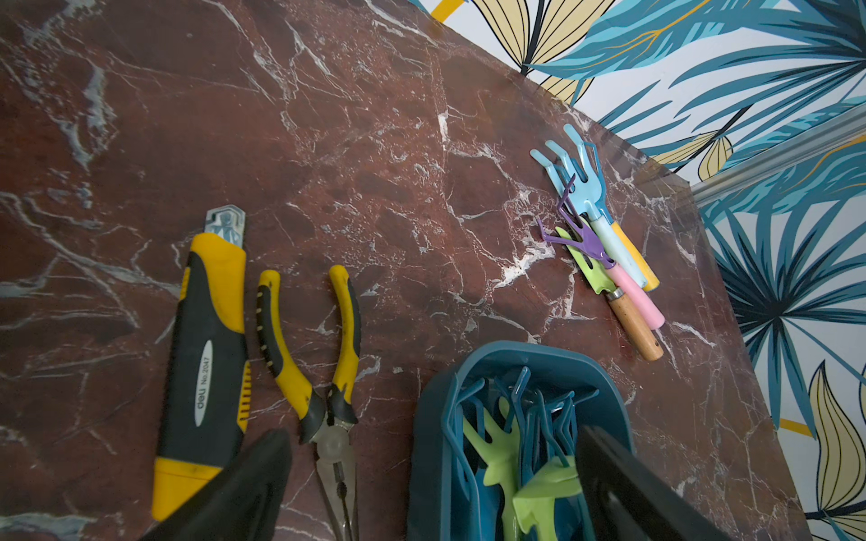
Query: find the forward offset of the utility knife located at (206, 356) from the fingertips along the tool axis
(Unit: inches)
Result: 2.2
Query: The utility knife located at (206, 356) is on the left or the right of the end effector?
Result: left
